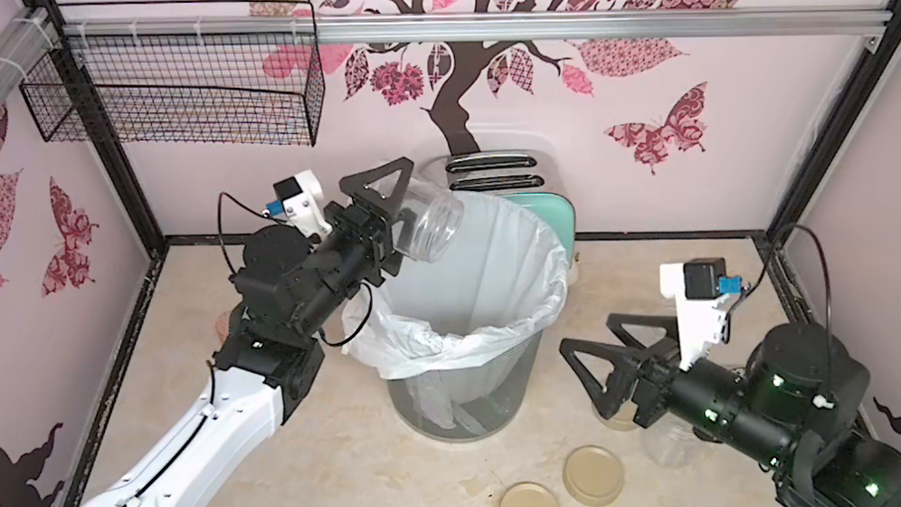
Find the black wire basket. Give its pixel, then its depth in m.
(158, 71), 0.962 m
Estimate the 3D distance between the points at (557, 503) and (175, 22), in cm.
85.7
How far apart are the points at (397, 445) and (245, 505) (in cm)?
22.6
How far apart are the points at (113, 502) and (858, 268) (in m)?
1.118
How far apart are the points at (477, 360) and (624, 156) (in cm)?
59.3
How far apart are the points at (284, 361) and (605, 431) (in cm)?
56.4
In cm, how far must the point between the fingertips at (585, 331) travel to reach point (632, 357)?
10.3
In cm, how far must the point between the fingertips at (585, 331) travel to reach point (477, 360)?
16.0
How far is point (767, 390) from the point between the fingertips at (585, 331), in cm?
18.8
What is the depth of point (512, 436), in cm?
98.2
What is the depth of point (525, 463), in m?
0.951
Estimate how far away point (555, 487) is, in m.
0.925
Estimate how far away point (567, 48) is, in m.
1.006
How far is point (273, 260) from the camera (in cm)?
56.9
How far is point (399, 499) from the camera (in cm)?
92.2
